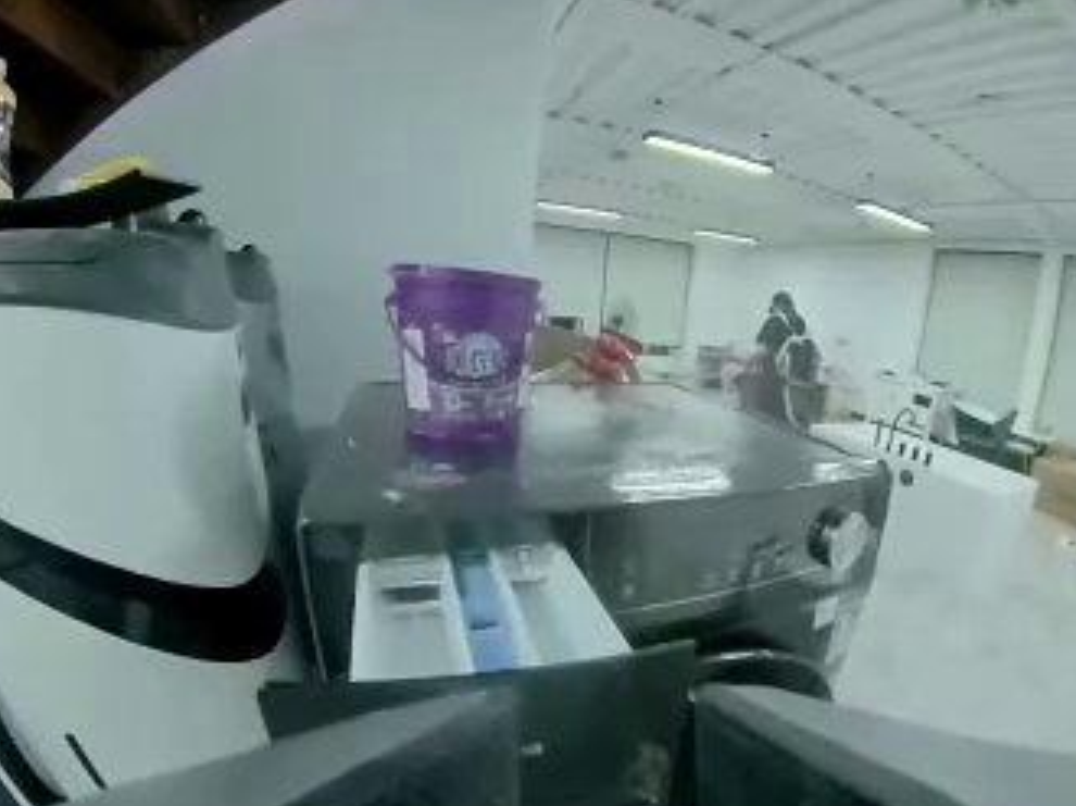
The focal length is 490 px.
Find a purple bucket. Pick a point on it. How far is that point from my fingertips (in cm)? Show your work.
Where the fingertips would meet: pixel (646, 670), depth ≈ 11.0 cm
Purple bucket: pixel (461, 324), depth ≈ 47.7 cm
Forward = object depth - fingertip depth = 47.7 - 11.0 = 36.7 cm
Right of the fingertips ≈ -16.1 cm
Down from the fingertips ≈ -17.6 cm
Total distance = √(forward² + right² + down²) = √(36.7² + (-16.1)² + (-17.6)²) = 43.8 cm
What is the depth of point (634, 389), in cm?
92.0
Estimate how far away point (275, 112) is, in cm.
124.5
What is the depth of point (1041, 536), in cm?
305.7
